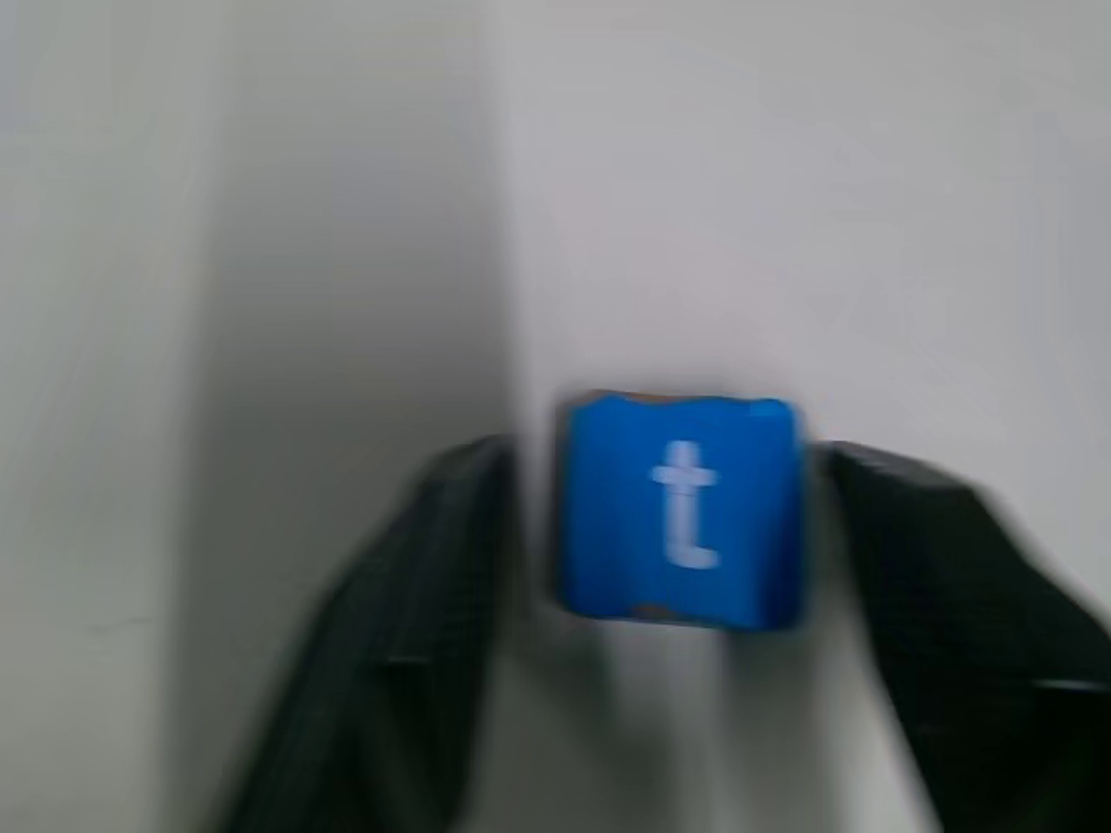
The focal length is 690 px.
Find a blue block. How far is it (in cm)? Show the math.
Pixel: (681, 486)
Opposite edges: (562, 508), (802, 515)
Size in pixels = √((802 - 562)² + (515 - 508)²) = 240 px
True size ≈ 3.4 cm
Depth = focal length · true size / size in pixels = 690 · 3.4 / 240 = 9.8 cm
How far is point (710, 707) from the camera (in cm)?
9.9
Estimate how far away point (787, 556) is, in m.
0.094
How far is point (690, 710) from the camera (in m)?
0.099
